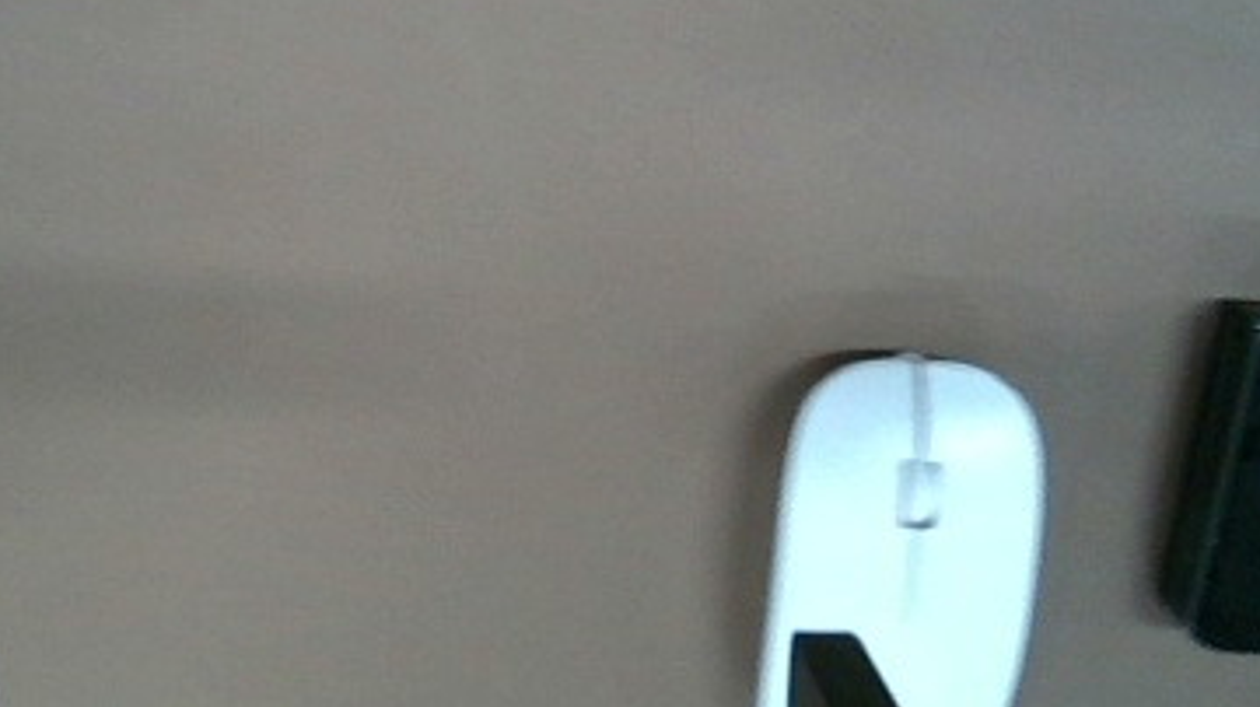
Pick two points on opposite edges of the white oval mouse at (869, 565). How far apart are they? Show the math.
True size ~ 5.9 cm
Edges: (770, 556), (1039, 582)
Size in pixels = sqrt((1039 - 770)**2 + (582 - 556)**2) = 270 px
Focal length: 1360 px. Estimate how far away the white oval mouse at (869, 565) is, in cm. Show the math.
Depth = focal length * true size / size in pixels = 1360 * 5.9 / 270 = 29.7 cm
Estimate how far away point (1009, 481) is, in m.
0.294
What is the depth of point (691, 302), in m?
0.309
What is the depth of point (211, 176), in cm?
30.3
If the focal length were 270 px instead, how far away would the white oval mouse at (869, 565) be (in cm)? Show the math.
Depth = focal length * true size / size in pixels = 270 * 5.9 / 270 = 5.9 cm
